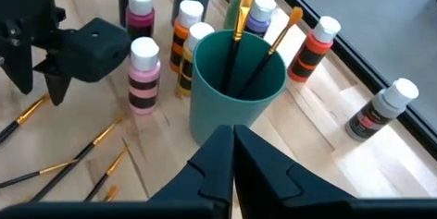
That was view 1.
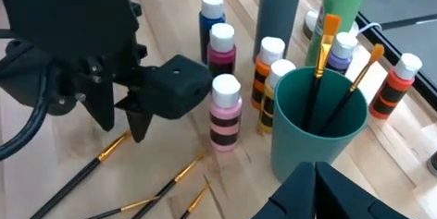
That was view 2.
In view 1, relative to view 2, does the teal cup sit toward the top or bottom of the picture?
Top

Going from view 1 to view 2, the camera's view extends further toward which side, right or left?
Left

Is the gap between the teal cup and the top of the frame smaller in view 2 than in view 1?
No

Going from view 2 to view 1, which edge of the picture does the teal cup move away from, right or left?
Right

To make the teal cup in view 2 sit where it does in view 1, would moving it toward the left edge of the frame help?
Yes

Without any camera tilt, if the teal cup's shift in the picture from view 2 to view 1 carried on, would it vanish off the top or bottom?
Top

